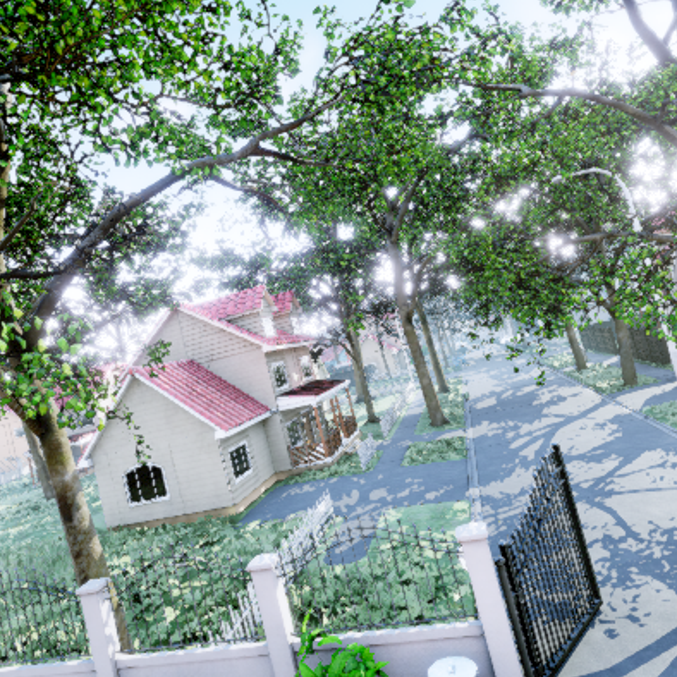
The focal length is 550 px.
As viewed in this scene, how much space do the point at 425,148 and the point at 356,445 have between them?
19.6 m

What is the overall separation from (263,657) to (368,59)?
11214mm

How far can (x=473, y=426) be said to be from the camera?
2966 cm

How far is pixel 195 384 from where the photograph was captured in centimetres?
2408

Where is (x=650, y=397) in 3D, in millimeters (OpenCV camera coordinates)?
(14071, 2674, 26368)

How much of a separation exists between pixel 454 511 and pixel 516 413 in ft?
48.5

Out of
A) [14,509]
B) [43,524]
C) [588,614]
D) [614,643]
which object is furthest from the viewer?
[14,509]

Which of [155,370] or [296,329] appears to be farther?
[296,329]

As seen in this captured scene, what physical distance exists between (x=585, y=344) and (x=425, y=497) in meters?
41.2

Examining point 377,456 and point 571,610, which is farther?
point 377,456

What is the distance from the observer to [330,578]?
14.1m

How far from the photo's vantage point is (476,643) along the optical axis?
8211 mm

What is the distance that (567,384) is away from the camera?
36.5 m

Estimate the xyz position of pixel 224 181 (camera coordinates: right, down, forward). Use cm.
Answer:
(-244, -331, 1133)

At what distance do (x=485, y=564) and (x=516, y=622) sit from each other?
98cm

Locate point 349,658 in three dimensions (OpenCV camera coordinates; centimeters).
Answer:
(12, 450, 792)

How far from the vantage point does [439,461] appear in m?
23.6

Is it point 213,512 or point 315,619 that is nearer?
point 315,619

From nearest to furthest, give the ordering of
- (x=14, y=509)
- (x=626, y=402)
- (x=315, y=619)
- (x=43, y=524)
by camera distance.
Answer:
(x=315, y=619), (x=626, y=402), (x=43, y=524), (x=14, y=509)

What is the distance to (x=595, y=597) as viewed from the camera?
10253mm

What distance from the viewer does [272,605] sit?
8704 mm

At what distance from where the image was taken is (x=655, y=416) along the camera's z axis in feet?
74.8

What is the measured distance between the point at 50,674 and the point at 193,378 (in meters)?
15.6
